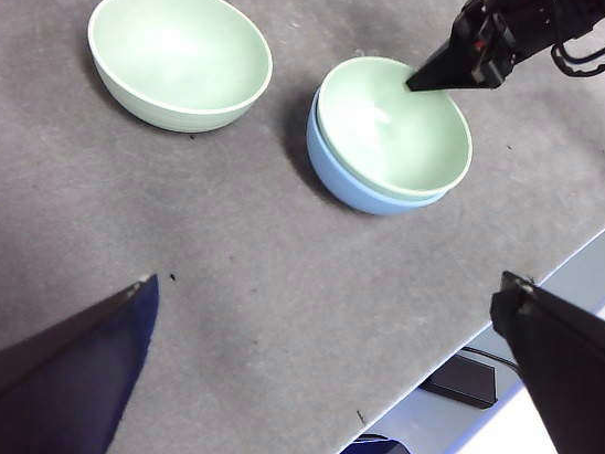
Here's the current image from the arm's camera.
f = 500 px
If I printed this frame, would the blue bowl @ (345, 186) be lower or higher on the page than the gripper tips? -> Higher.
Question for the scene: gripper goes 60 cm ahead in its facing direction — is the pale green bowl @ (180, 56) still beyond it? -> No.
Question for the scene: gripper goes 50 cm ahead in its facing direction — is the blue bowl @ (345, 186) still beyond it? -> No.
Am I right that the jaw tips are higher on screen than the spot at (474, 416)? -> Yes.
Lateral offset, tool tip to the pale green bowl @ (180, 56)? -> Left 13 cm.
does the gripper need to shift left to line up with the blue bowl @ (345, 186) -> No.
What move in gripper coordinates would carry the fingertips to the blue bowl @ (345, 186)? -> Right 1 cm, down 6 cm, forward 25 cm.
